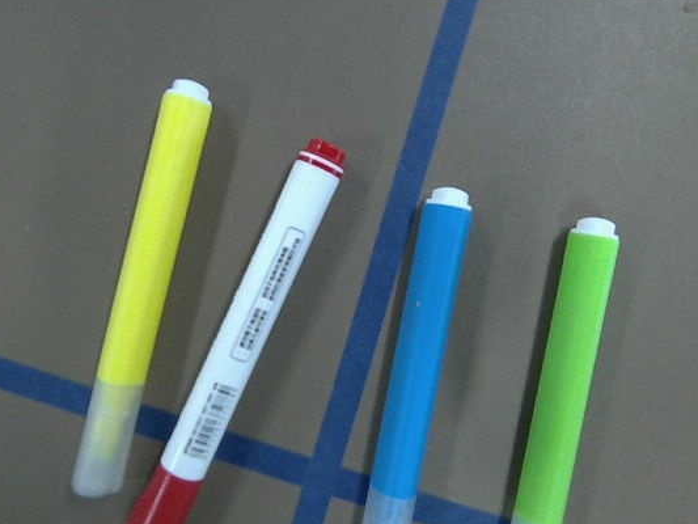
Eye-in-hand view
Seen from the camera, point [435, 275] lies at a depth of 7.3 inches.
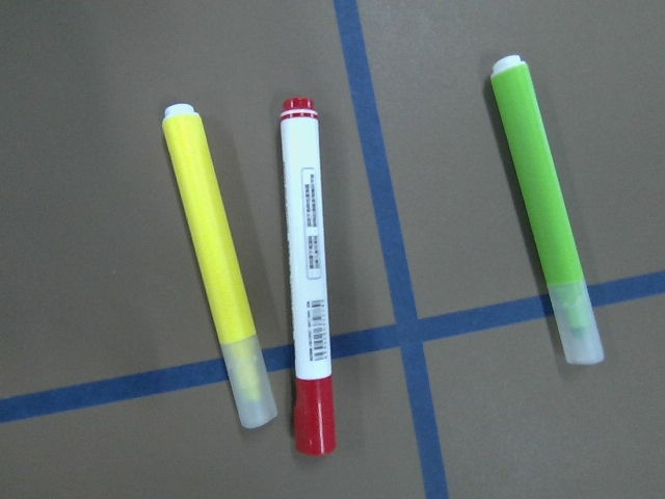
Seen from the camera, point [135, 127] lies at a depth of 8.0 inches.
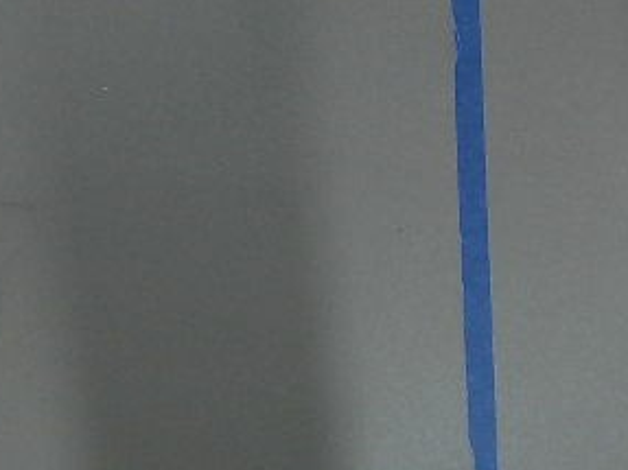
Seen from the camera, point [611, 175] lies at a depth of 13.6 inches.
